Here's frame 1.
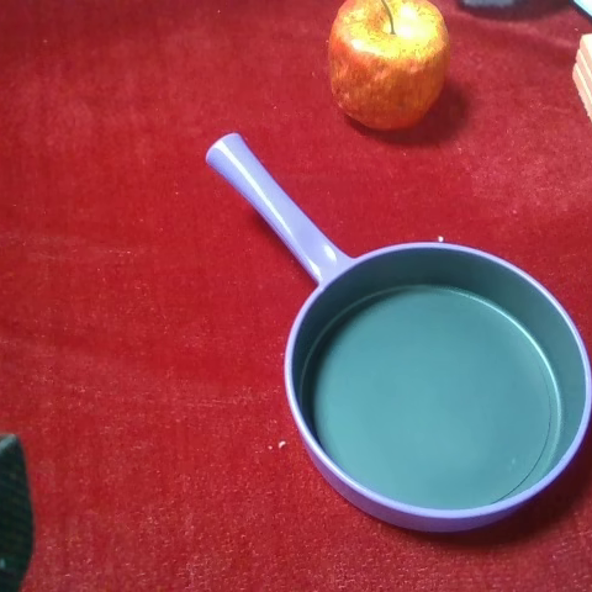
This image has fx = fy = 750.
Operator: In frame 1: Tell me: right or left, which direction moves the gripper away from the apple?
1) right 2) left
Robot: 2)
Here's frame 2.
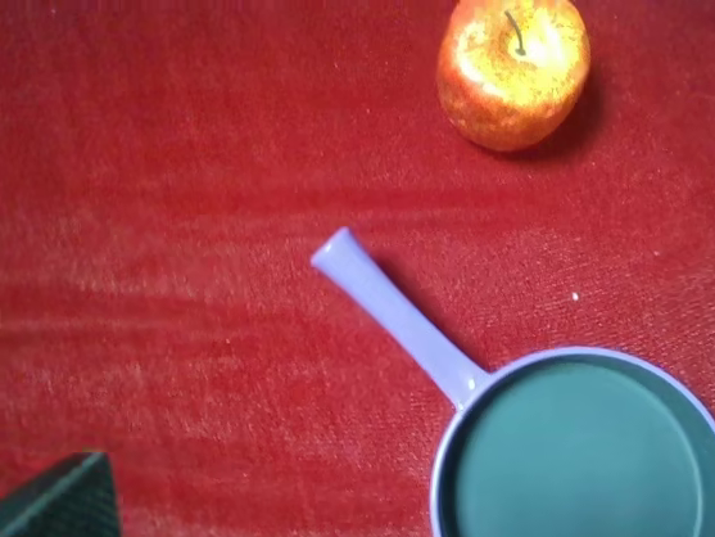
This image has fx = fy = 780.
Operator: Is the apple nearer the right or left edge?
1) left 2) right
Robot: 2)
